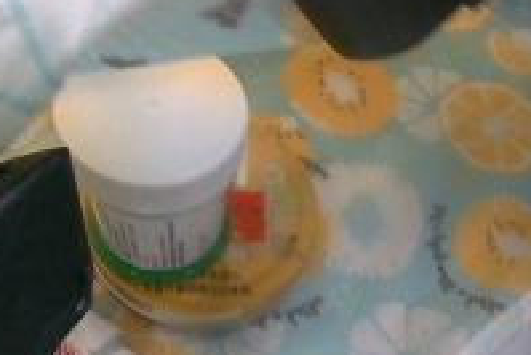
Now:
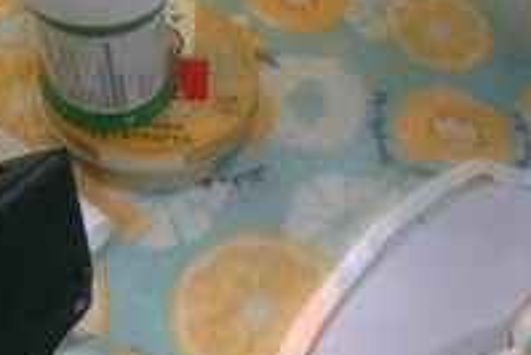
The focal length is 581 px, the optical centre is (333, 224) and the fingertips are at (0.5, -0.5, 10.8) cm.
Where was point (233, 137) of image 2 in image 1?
[292, 279]
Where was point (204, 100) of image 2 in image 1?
[261, 241]
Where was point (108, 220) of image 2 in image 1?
out of view
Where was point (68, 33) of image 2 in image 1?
[129, 215]
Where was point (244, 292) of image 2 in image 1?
out of view
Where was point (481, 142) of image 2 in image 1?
out of view
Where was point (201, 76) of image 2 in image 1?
[257, 211]
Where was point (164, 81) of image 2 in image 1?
[220, 227]
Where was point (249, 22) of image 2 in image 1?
[296, 126]
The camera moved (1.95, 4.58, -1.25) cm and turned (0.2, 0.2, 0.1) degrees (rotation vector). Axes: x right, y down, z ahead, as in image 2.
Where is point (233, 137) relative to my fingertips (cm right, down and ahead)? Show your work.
Same point in image 1: (292, 279)
Lens distortion: small
Corrected for the turn = (292, 279) rotated by (-0.2, -0.2, -0.1) degrees = (290, 281)
Disparity in y = 281 - 137 = 144 px
Pixels from centre = 281 - 224 = 57 px
Depth = (focal length * move down - pixels from centre * move ahead) / disparity = (581 * 4.58 - 57 * (-1.25)) / 144 = (2660.98 - (-71.25)) / 144 = 2732.23 / 144 = 19.0 cm
Right of the camera = (x - centre x) * depth / focal length = (233 - 333) * 19.0 / 581 = -3.3 cm
Down from the camera = (y - centre y) * depth / focal length = (137 - 224) * 19.0 / 581 = -2.8 cm
Offset = (right, down, depth) - fingertips = (-3.3, -2.8, 19.0) - (0.5, -0.5, 10.8) = (-3.8, -2.3, 8.2) cm
Between the fingers? no
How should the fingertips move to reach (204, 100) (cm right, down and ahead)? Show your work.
Same point in image 1: (261, 241)
Lens distortion: small
Corrected for the turn = (261, 241) rotated by (-0.2, -0.2, -0.1) degrees = (259, 243)
Disparity in y = 243 - 100 = 143 px
Pixels from centre = 243 - 224 = 19 px
Depth = (focal length * move down - pixels from centre * move ahead) / disparity = (581 * 4.58 - 19 * (-1.25)) / 143 = (2660.98 - (-23.75)) / 143 = 2684.73 / 143 = 18.8 cm
Right of the camera = (x - centre x) * depth / focal length = (204 - 333) * 18.8 / 581 = -4.2 cm
Down from the camera = (y - centre y) * depth / focal length = (100 - 224) * 18.8 / 581 = -4.0 cm
Offset = (right, down, depth) - fingertips = (-4.2, -4.0, 18.8) - (0.5, -0.5, 10.8) = (-4.7, -3.5, 8.0) cm
Between the fingers? no
